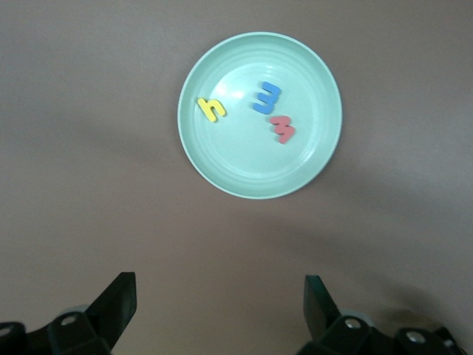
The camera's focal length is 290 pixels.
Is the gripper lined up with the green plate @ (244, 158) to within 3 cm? No
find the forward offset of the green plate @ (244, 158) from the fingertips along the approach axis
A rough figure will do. About 22 cm
